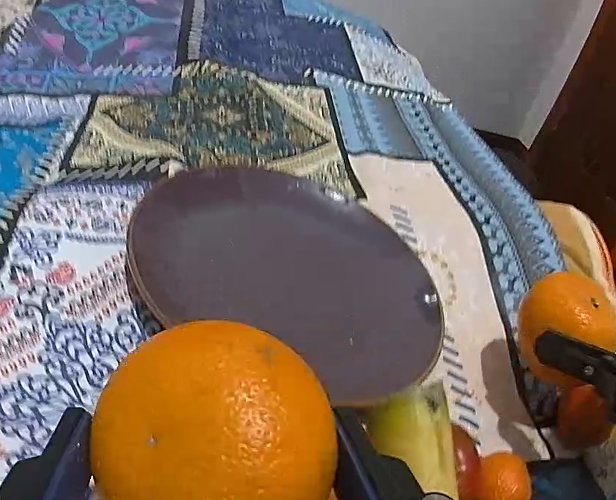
> What's the distance from my viewpoint to the spot at pixel (597, 335) (meters)?
Close to 0.213 meters.
> Check: the spot at pixel (547, 20) nearer than 0.9 meters to camera?
No.
> How far is the spot at pixel (74, 42) from the spot at pixel (227, 282) (meters)?
Around 0.358 meters.
> Depth to the spot at pixel (74, 42), please. Give it in meters.
Estimated at 0.417 meters.
> The spot at pixel (492, 96) is how far from the camera (meters)?
It's about 1.974 meters away.
